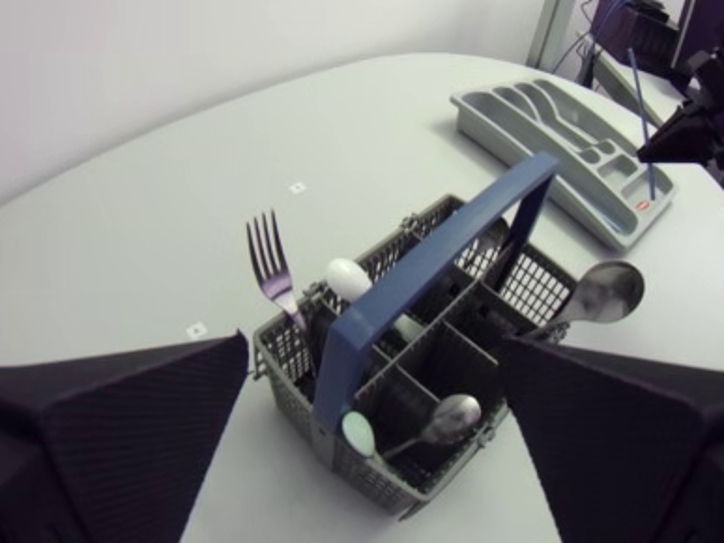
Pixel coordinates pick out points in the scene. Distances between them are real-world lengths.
Between point 337,64 and point 169,58, what's the distance? No need to be exact. Reply in plain English. roughly 37cm
Tell me how far into the scene point 487,446 sits, measured from the camera. No need to be exact. Reply in plain English. Its depth is about 34cm.
Which object, point 197,145 or point 337,64, has more distance to the camera? Reply in plain English. Point 337,64 is further away.
how far between point 150,420 and point 588,266
No need to be exact. Reply in plain English. About 54cm apart.
